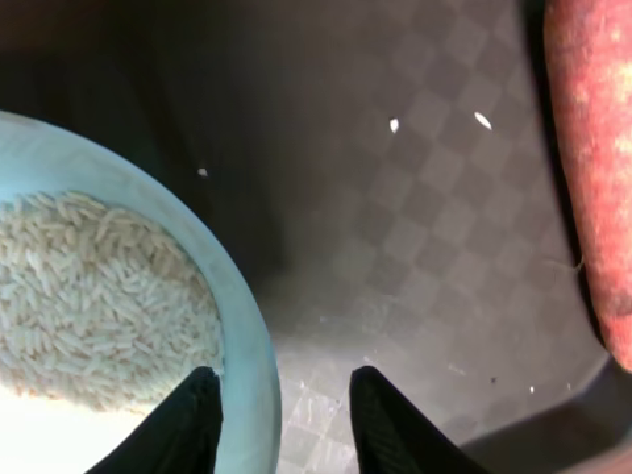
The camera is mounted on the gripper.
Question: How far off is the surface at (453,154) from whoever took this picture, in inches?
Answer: 5 inches

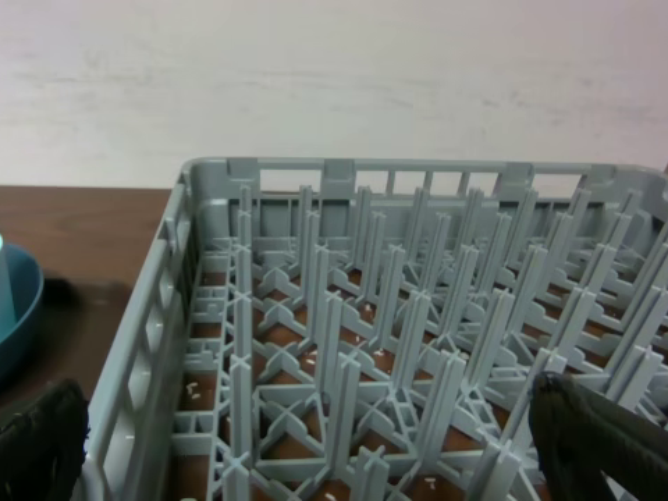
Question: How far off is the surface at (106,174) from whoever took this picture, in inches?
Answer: 23 inches

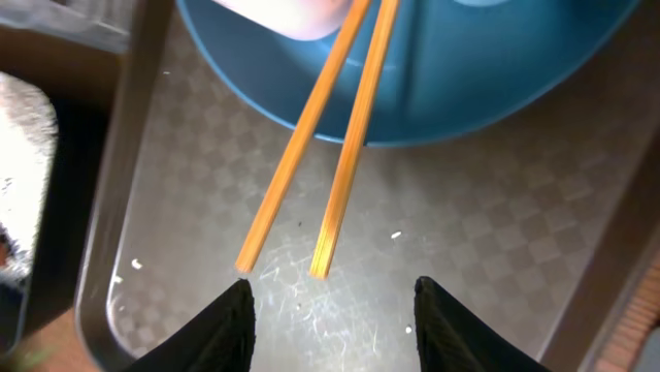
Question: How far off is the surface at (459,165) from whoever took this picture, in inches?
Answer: 7 inches

